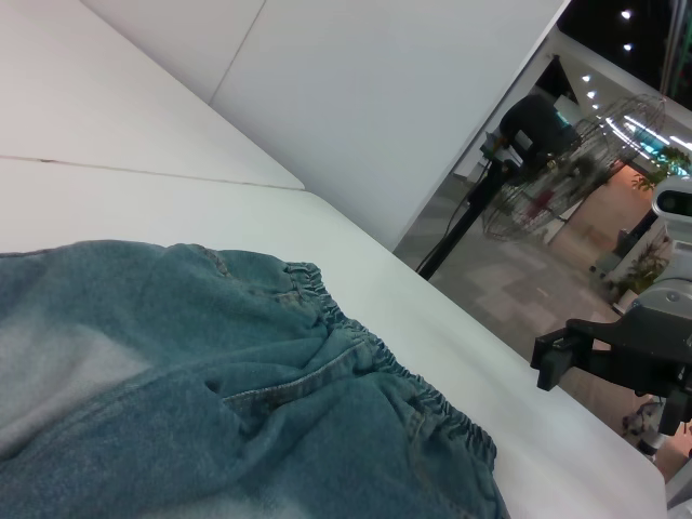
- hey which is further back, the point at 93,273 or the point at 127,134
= point at 127,134
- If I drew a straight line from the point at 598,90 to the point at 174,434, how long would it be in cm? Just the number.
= 632.6
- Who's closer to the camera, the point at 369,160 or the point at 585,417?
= point at 585,417
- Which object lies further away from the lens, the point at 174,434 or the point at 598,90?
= point at 598,90
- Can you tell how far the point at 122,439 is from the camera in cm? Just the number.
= 24.7
